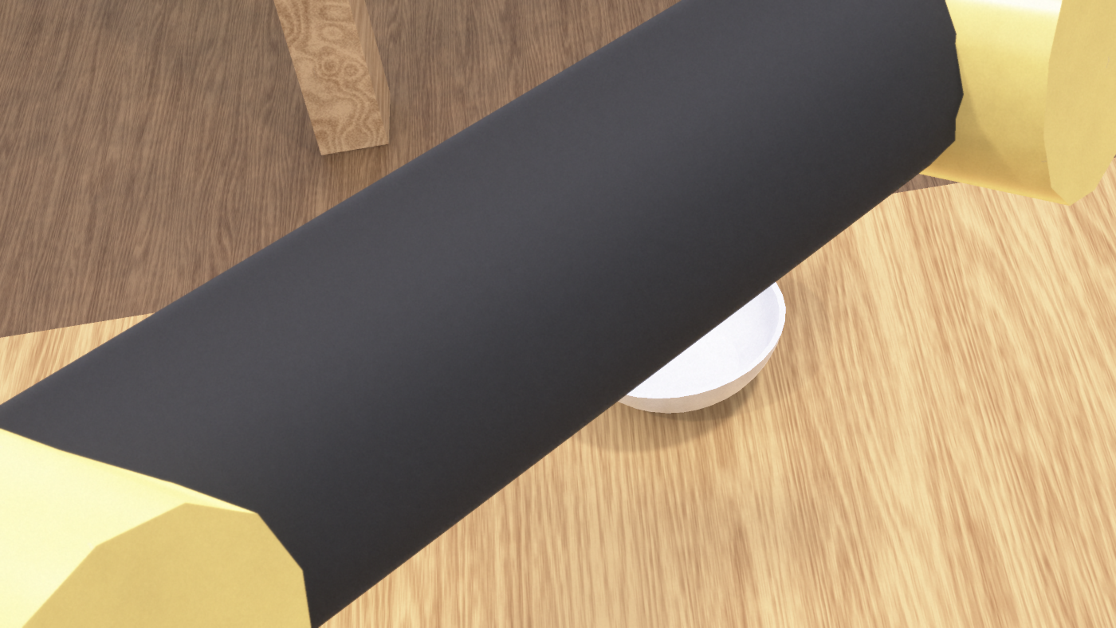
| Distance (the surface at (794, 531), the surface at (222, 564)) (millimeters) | 568 |
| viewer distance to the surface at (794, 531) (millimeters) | 910 |
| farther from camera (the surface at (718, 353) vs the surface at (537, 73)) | surface at (537, 73) |
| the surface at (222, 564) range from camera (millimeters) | 369 |
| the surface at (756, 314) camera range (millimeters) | 997 |
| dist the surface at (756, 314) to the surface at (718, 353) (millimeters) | 27 |
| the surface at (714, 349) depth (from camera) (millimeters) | 1003 |
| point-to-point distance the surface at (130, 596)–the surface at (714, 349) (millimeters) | 672 |
